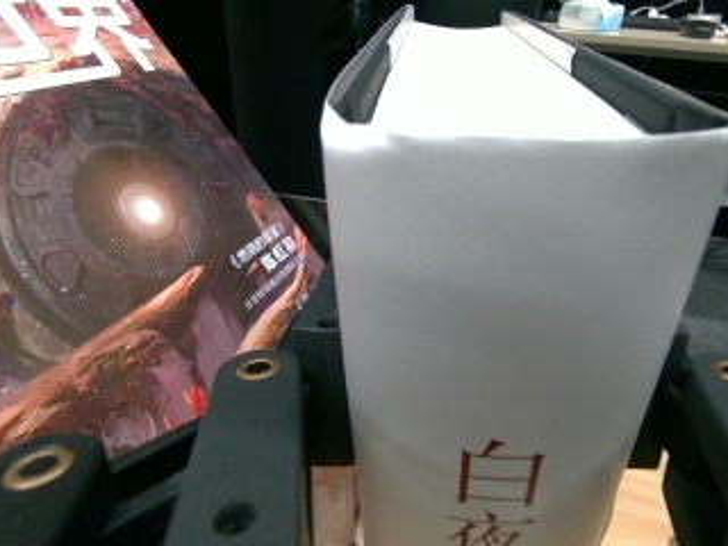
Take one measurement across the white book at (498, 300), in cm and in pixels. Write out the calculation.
Physical size ~ 4.6 cm
Edge pixels: (333, 242), (664, 359)
Apparent size = sqrt((664 - 333)**2 + (359 - 242)**2) = 351 px
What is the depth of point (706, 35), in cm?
110.2
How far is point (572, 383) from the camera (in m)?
0.062
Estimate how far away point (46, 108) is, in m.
0.160
